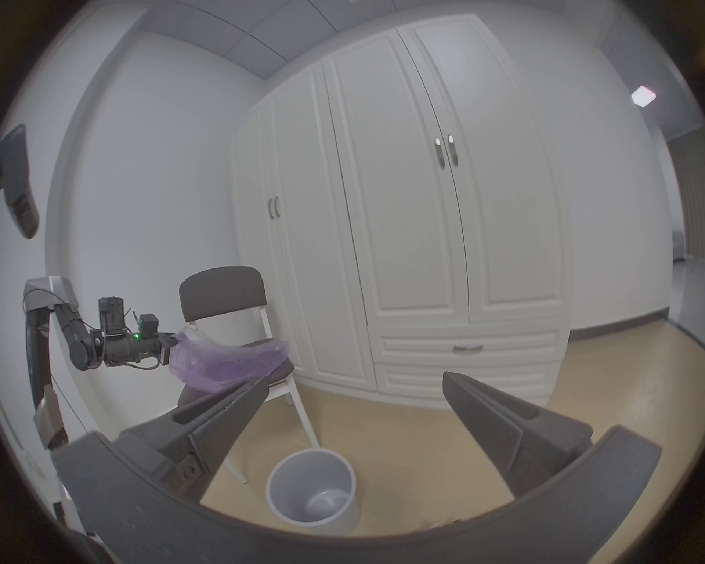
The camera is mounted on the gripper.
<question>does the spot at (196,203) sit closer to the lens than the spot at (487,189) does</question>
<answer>No.</answer>
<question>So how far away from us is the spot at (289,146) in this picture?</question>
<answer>Approx. 77.4 centimetres.</answer>
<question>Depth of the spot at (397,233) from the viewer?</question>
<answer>Approx. 65.9 centimetres.</answer>
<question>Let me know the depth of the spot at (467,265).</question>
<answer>Approx. 57.8 centimetres.</answer>
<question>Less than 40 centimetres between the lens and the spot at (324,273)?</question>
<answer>No.</answer>
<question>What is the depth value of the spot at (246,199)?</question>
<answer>Approx. 97.2 centimetres.</answer>
